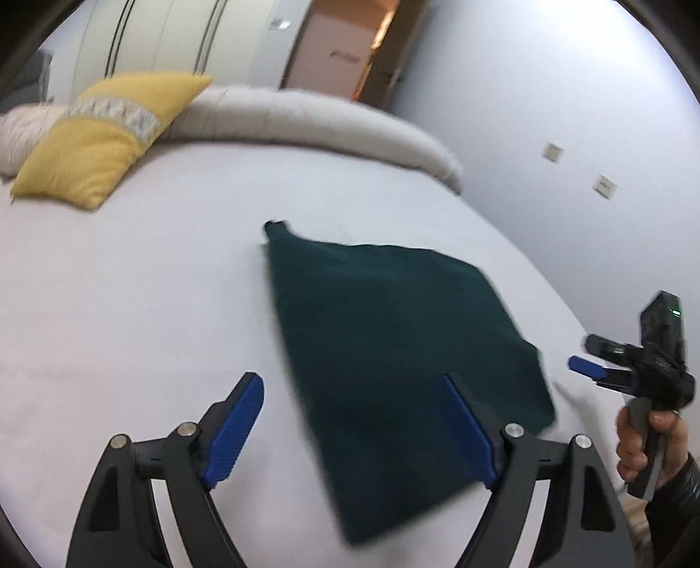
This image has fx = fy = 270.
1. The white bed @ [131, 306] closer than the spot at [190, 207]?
yes
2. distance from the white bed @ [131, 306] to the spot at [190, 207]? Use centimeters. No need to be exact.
20cm
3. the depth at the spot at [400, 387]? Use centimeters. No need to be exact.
20cm
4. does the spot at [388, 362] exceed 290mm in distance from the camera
no
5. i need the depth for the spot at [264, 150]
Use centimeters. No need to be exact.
56cm
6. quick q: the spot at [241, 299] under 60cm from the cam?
yes
